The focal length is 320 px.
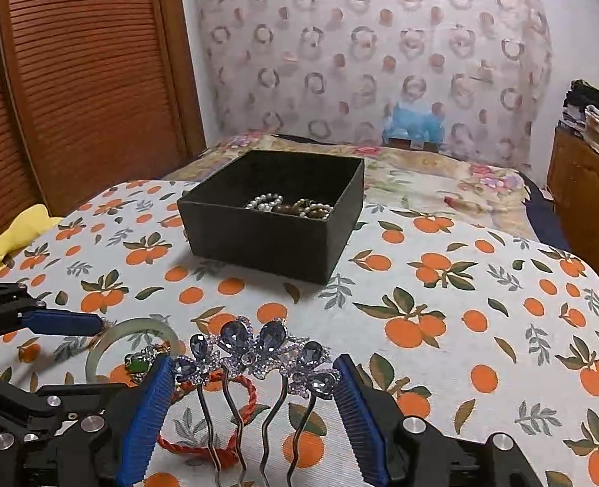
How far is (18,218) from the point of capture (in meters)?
0.51

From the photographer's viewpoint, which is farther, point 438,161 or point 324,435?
point 438,161

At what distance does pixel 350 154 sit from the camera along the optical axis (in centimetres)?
133.7

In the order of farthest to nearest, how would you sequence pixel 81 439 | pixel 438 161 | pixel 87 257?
pixel 438 161 → pixel 87 257 → pixel 81 439

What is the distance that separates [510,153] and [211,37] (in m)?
2.13

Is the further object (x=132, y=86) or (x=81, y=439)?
(x=132, y=86)

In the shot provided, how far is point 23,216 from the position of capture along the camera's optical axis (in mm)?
521

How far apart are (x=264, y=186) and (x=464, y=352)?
0.26 metres

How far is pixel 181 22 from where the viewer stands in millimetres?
1734

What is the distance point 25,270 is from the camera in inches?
11.08

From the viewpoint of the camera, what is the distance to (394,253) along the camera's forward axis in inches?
10.69

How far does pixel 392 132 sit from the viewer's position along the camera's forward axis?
6.100ft

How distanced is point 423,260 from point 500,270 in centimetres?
7.7

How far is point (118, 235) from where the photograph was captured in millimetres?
327

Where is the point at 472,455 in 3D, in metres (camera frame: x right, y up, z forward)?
(0.050, -0.055, 0.064)

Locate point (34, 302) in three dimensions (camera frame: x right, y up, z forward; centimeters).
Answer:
(-18.1, -3.5, 16.2)

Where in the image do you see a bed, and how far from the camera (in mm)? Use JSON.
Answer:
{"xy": [438, 175], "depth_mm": 1175}

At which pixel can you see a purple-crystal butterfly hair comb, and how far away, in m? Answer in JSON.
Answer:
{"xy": [257, 351], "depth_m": 0.110}

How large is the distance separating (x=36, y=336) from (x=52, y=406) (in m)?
0.15

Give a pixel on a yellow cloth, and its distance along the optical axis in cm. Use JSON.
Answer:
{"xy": [14, 237], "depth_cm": 48.8}

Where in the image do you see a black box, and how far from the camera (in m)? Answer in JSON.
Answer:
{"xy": [275, 214], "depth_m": 0.220}
